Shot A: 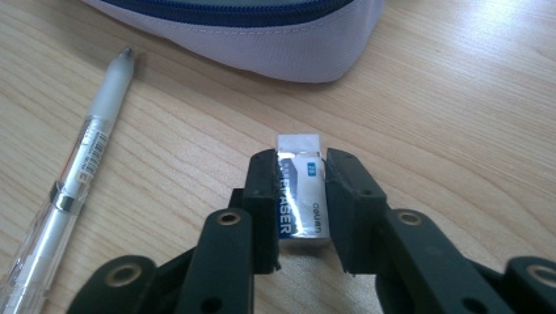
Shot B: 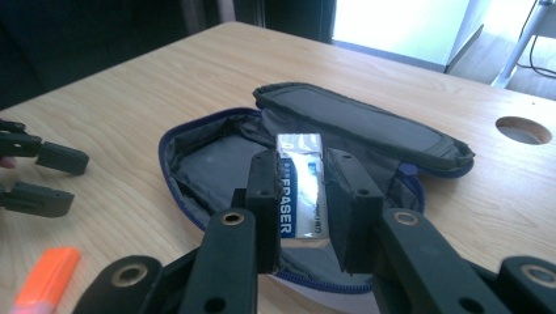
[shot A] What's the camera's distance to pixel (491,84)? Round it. 14 centimetres.
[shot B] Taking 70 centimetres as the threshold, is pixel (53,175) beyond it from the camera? No.
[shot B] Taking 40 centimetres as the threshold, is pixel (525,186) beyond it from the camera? No.
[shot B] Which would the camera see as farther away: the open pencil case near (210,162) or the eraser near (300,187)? The open pencil case.
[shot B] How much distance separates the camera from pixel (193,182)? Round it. 25 centimetres.
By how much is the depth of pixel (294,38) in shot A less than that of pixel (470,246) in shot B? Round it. 10 centimetres.
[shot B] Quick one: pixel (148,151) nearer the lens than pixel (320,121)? No.
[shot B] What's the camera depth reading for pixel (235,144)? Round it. 30 centimetres.
